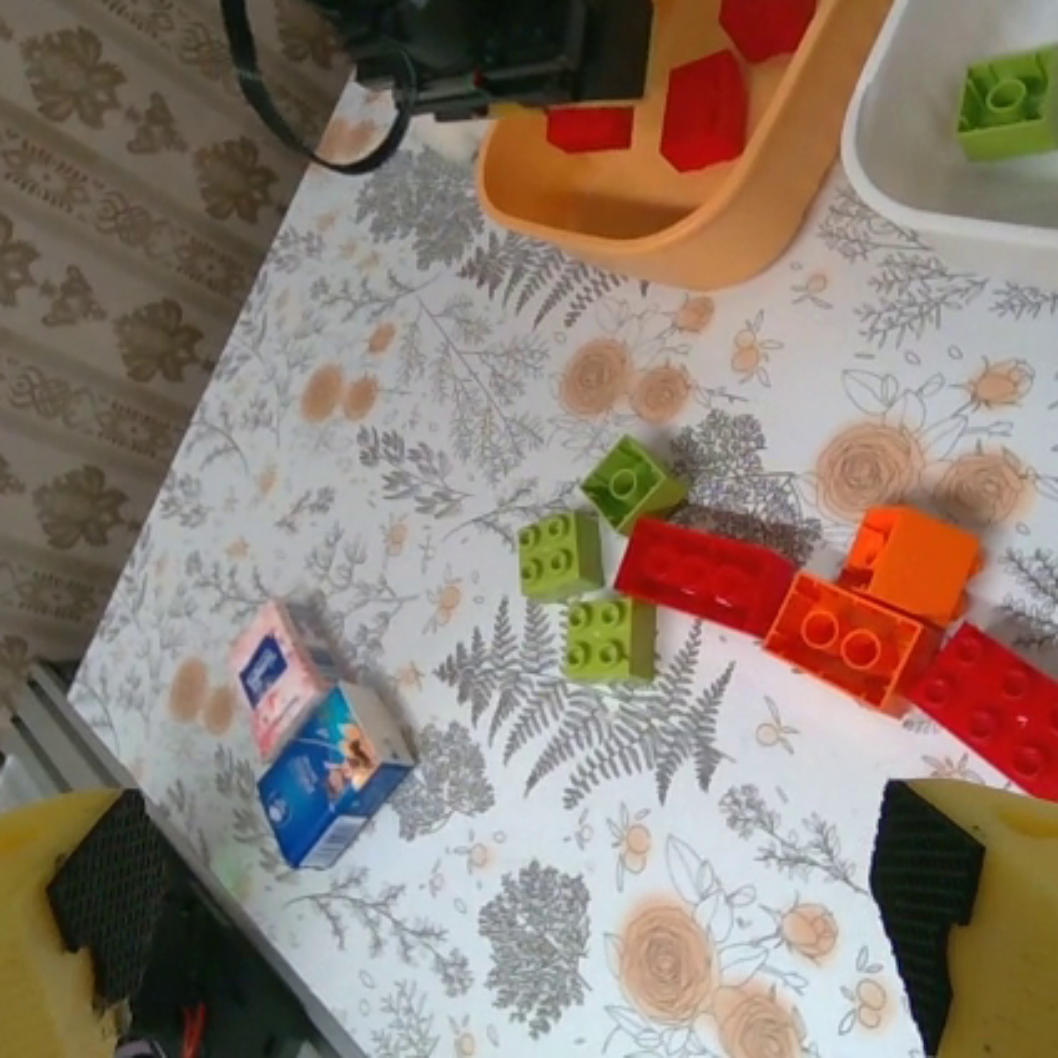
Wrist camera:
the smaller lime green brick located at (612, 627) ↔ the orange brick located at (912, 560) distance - 0.122 meters
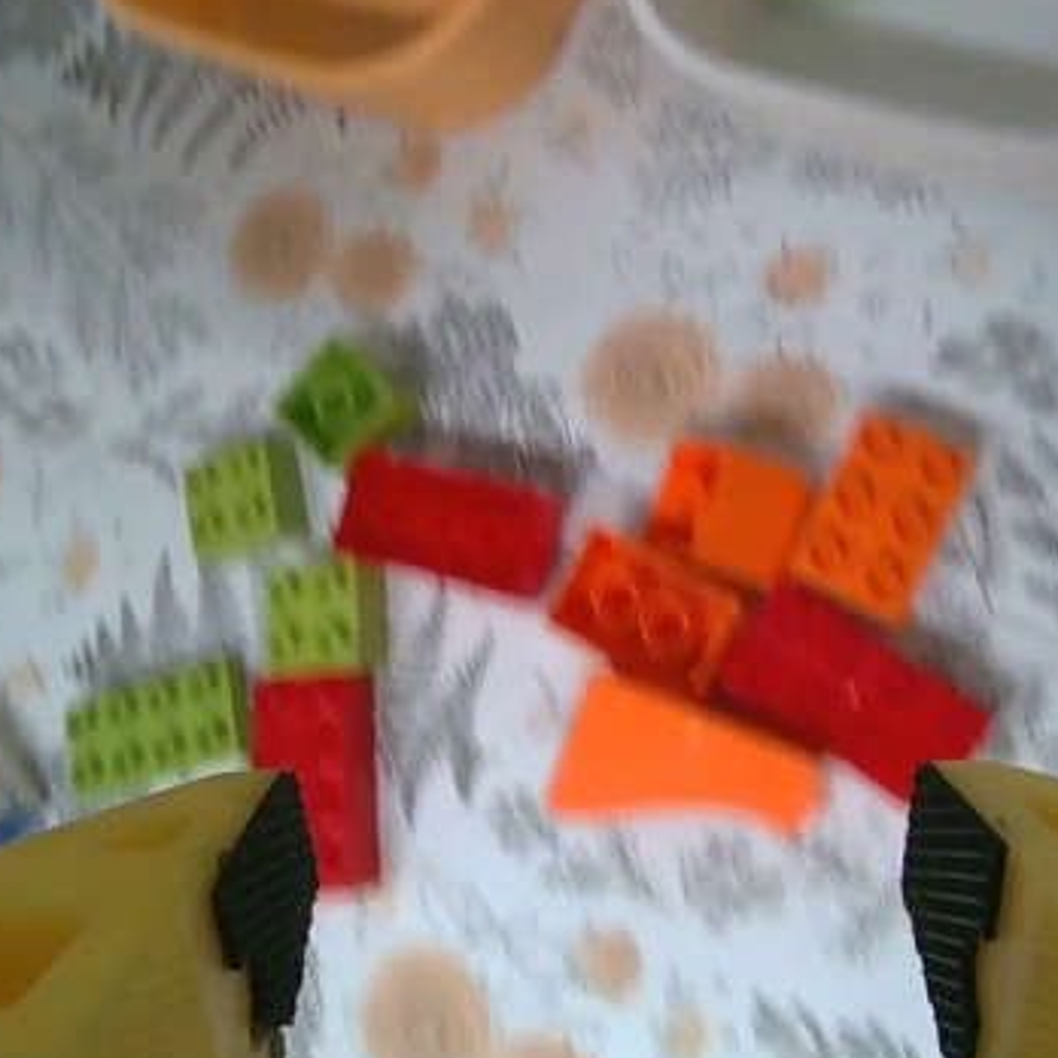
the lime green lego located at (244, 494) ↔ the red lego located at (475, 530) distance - 0.082 meters
